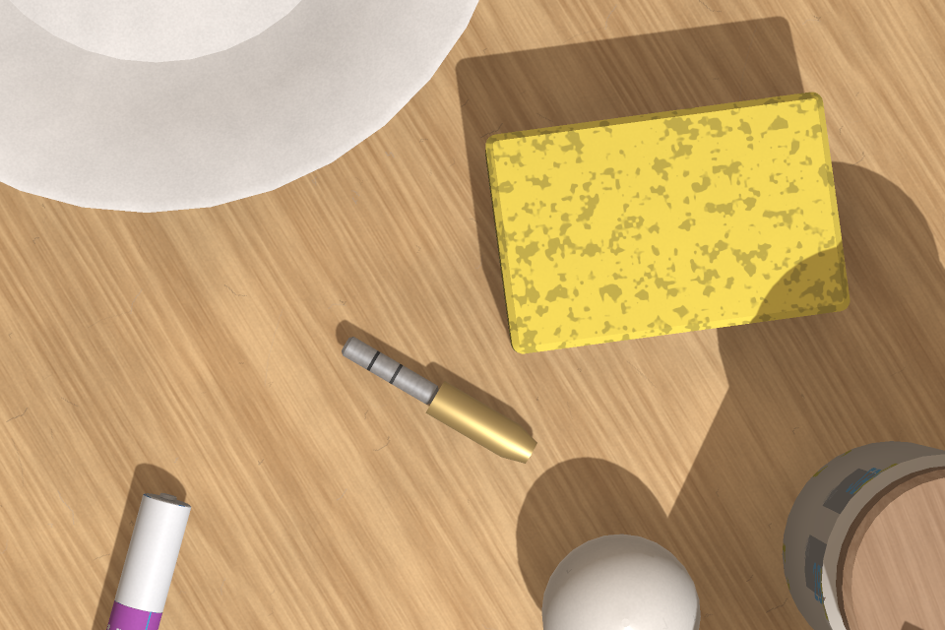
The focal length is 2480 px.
> Compute the depth of the battery at [150, 563] in camera coordinates. Measure in inches. A rough figure will do. Leave out the unit.
28
> For this image, determine the depth of the sponge at [666, 222]. Measure in inches. A rough figure will do. Leave out the unit.
27
> How far away does pixel [37, 156] sit from the point where this was shot? Measure in inches. A rough figure will do. Leave out the unit.
28
